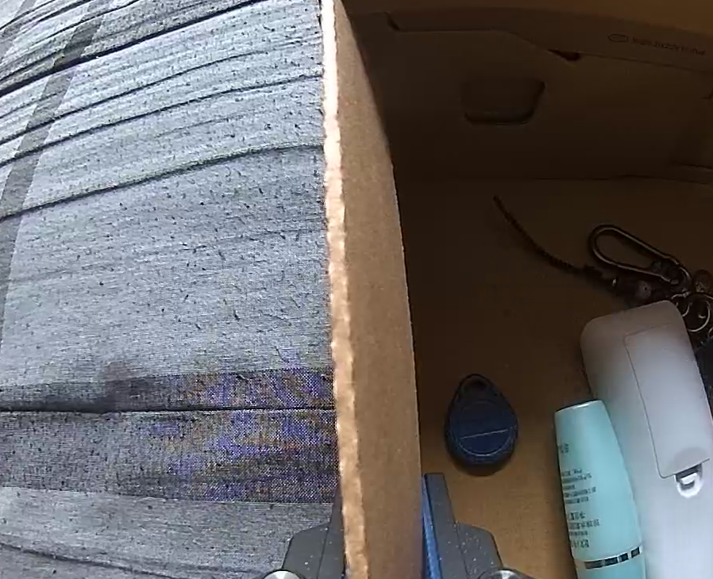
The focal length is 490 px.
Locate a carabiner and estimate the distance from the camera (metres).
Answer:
(642, 267), 0.184 metres

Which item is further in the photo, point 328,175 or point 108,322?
point 108,322

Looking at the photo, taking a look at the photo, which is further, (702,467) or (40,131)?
(40,131)

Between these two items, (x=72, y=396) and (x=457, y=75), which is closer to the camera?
(x=457, y=75)

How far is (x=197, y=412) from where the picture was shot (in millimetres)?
193

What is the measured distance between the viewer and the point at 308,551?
84mm

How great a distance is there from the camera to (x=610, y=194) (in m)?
0.199

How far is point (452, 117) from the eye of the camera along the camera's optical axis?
6.83 inches

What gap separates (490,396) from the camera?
0.174 meters

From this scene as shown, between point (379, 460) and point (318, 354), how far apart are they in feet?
0.382

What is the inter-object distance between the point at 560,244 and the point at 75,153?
10.87 inches

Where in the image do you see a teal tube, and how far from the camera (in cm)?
[597, 496], 13.9 cm

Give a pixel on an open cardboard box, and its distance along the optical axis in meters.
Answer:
[363, 290], 0.088 meters

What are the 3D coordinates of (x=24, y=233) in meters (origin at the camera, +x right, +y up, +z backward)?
(-0.200, 0.041, -0.245)

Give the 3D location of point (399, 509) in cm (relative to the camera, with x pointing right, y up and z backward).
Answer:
(0.8, -4.1, -8.5)

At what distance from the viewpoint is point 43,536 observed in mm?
180

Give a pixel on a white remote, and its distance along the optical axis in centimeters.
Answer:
(666, 441), 14.2 centimeters

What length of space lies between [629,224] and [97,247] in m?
0.260

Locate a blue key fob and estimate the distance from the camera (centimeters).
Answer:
(481, 426), 17.0 centimeters

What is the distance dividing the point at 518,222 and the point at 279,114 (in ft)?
0.432

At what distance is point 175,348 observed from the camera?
0.205m

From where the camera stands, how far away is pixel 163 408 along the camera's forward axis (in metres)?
0.196
